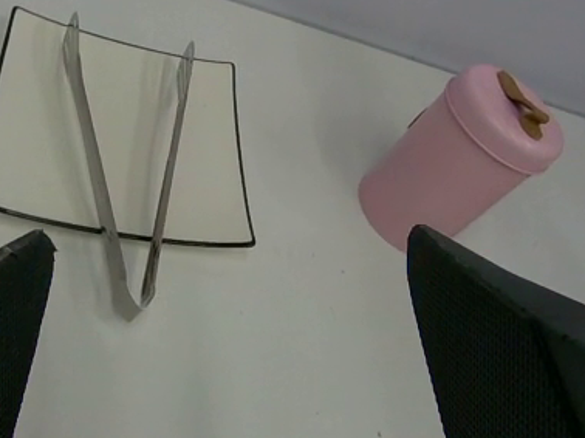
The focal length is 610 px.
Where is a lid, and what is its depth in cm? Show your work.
Position in the image: (494, 107)
Edge pixels: (461, 73), (550, 162)
Span in pixels = sqrt((550 - 461)^2 + (162 - 73)^2) = 126 px
True span ≈ 9.9 cm
Depth = focal length * true span / span in pixels = 610 * 9.9 / 126 = 47.9 cm
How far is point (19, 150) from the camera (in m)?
0.461
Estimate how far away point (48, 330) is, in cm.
39.4
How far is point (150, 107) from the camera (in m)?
0.546
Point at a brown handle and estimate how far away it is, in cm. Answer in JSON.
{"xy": [533, 116], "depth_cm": 48.8}
